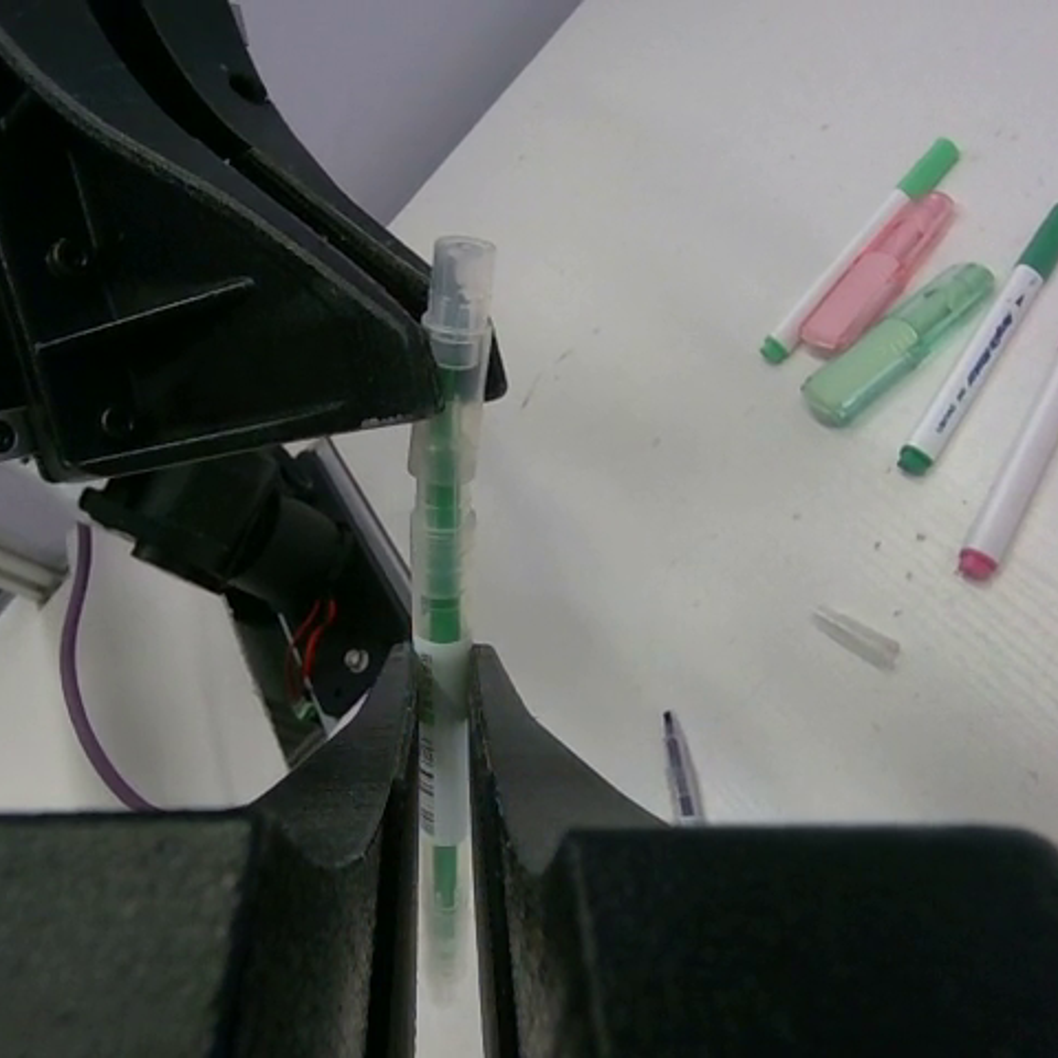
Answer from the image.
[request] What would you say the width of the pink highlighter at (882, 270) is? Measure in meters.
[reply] 0.026 m.
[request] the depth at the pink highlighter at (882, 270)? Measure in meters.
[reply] 0.377 m.
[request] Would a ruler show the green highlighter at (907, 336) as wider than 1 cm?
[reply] Yes.
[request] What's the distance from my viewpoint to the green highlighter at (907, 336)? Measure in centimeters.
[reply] 35.8 cm.
